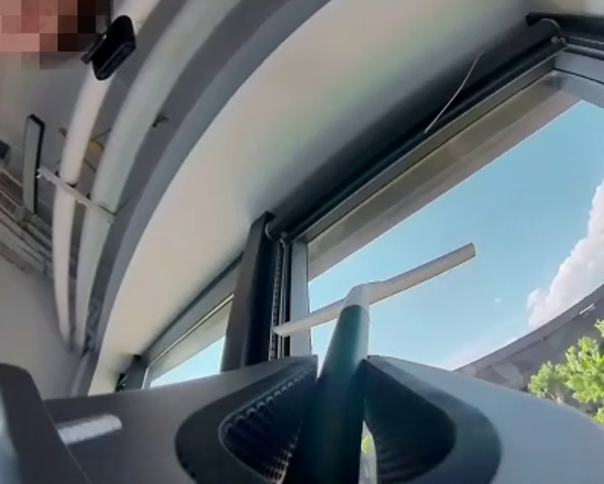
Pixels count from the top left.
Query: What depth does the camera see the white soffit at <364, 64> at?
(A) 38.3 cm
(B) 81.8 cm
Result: A
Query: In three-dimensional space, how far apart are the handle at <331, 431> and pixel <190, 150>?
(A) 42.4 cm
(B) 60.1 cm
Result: B
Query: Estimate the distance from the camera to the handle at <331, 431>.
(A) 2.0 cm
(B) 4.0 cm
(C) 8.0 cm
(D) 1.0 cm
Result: C
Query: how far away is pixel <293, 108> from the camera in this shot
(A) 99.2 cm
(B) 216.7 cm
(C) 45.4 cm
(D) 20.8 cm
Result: C
